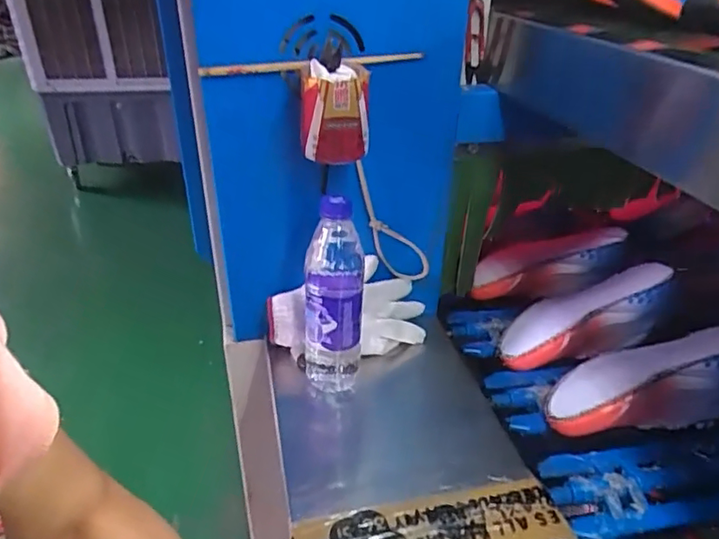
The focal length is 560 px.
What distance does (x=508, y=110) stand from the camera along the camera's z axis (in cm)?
64.9

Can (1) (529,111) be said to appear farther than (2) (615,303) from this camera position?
No

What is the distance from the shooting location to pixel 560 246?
2.775ft

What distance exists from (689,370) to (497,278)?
0.28m

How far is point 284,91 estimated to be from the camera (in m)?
0.59

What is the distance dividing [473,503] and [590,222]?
58.8 cm

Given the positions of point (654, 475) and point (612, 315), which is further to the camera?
point (612, 315)

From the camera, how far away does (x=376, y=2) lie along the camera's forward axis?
0.75 m

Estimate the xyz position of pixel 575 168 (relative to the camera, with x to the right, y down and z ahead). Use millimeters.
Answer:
(271, -127, 703)

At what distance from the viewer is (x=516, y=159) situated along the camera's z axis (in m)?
0.71

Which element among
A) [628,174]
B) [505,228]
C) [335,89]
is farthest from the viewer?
[505,228]

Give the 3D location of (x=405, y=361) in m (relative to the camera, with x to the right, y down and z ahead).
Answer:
(0.059, 0.118, 0.718)

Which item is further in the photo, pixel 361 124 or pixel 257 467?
pixel 257 467

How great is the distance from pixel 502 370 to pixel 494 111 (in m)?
0.33

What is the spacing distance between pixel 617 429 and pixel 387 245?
334mm

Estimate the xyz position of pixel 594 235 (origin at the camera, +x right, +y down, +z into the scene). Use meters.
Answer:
(0.357, -0.052, 0.850)

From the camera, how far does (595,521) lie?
21.19 inches

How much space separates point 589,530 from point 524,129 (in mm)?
431

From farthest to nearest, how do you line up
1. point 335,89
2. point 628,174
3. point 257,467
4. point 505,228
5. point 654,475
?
1. point 505,228
2. point 257,467
3. point 628,174
4. point 654,475
5. point 335,89

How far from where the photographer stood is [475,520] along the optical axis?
50.1 centimetres

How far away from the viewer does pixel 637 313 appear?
28.49 inches

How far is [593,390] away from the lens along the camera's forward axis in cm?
63.7

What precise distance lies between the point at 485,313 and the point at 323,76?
0.44 meters
